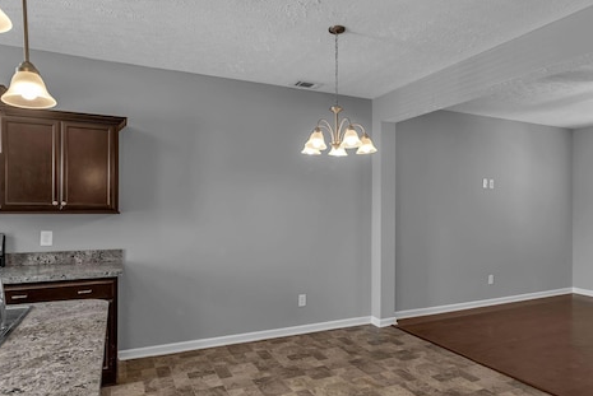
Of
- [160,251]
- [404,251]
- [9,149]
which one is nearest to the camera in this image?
[9,149]

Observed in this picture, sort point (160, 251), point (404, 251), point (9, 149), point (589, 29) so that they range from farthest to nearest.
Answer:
point (404, 251) → point (160, 251) → point (9, 149) → point (589, 29)

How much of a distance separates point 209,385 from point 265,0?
2827mm

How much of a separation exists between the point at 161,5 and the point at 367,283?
356 cm

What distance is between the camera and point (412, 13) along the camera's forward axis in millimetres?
2874

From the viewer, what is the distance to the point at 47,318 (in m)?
1.77

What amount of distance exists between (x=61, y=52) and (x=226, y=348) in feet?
9.98

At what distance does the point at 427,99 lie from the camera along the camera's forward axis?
4.12m

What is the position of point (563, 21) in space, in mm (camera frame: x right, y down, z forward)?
(1839, -1219, 2868)

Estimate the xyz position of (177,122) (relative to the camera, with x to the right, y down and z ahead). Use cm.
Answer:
(-113, -72, 406)

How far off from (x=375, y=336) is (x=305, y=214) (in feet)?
4.98

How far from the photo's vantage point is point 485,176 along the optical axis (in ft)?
18.9

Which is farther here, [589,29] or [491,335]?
[491,335]

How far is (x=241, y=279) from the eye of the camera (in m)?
4.28

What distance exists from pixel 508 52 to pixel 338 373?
2.93m

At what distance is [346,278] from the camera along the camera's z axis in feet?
15.7

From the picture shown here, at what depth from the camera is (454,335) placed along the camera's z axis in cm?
440

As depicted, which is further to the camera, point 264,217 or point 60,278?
point 264,217

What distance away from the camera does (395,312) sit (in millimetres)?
5056

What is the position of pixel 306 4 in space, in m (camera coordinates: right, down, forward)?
(0.07, -1.26, 2.77)

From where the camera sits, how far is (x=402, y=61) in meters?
3.75

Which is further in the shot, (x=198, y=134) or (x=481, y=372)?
(x=198, y=134)

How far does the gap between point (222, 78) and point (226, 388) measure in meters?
2.89
